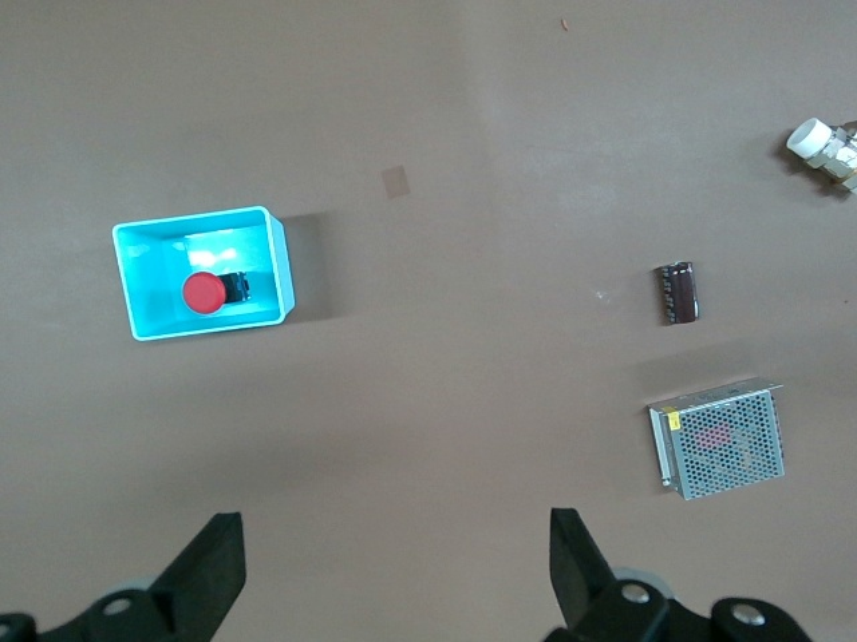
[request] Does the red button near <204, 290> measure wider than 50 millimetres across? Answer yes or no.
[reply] No
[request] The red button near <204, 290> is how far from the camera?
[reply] 46.7 centimetres
